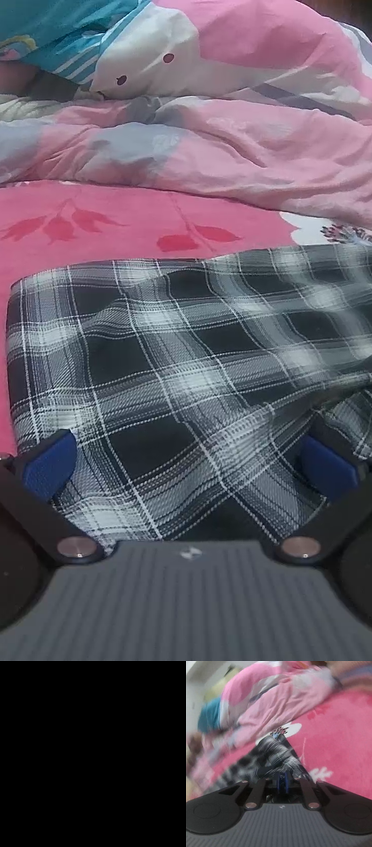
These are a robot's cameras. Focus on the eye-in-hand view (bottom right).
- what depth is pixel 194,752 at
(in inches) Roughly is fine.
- Its depth is about 42 inches.
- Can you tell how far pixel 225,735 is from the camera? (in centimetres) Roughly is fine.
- Approximately 81 centimetres.
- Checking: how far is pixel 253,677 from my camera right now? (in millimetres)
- About 546 millimetres from the camera.
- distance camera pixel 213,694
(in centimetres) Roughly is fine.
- About 183 centimetres.
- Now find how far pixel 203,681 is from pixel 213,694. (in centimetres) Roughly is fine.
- It comes to 93 centimetres.
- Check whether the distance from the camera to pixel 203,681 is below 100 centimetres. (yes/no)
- no
